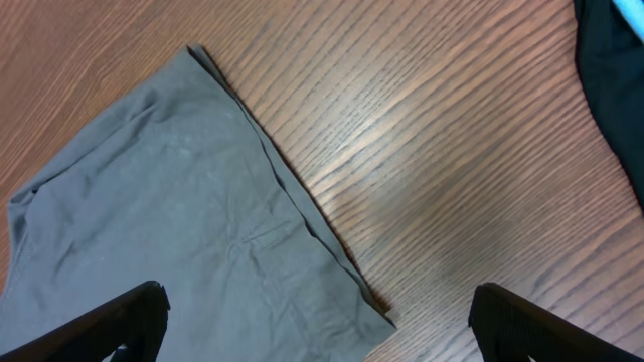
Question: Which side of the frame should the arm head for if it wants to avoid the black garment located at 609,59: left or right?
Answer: Left.

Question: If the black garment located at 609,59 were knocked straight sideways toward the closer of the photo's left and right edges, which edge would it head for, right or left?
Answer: Right.

